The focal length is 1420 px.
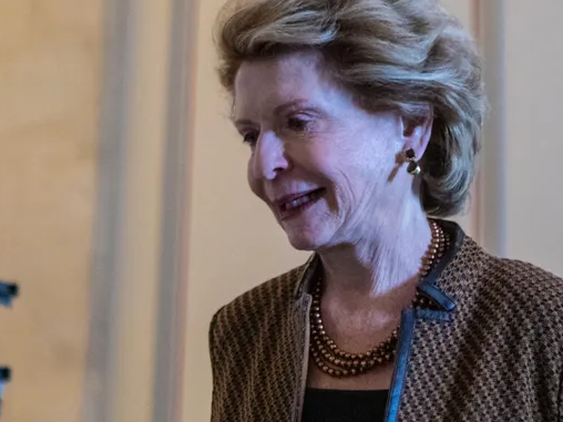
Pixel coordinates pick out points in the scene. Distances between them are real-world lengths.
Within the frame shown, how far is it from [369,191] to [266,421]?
31 cm

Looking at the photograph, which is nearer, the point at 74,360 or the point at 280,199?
the point at 280,199

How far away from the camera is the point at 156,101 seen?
340 centimetres

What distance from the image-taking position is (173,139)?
3344 millimetres

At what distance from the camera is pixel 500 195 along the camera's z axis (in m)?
2.76

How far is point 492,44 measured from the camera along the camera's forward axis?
2.87m

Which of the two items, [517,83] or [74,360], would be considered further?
[74,360]

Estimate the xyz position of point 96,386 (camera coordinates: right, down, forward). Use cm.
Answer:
(-42, 40, 329)

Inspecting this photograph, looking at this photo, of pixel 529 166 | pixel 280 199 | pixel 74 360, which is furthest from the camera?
pixel 74 360

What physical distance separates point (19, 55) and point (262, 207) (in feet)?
3.00

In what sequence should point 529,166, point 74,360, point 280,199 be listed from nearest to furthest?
point 280,199 → point 529,166 → point 74,360

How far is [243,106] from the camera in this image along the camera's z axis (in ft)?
5.81

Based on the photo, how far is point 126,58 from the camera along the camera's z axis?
349 centimetres

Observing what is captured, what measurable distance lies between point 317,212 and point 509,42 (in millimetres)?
1244

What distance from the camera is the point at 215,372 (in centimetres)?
194

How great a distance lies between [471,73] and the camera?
73.1 inches

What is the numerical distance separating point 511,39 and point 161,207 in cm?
93

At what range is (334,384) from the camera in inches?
69.1

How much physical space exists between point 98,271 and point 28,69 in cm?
61

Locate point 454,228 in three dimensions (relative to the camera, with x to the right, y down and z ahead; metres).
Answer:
(0.23, 0.02, 1.87)

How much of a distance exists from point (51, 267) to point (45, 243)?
0.22 ft

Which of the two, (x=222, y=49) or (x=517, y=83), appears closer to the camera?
(x=222, y=49)

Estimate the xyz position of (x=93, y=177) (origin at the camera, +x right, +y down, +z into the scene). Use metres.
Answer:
(-0.45, -0.08, 3.43)
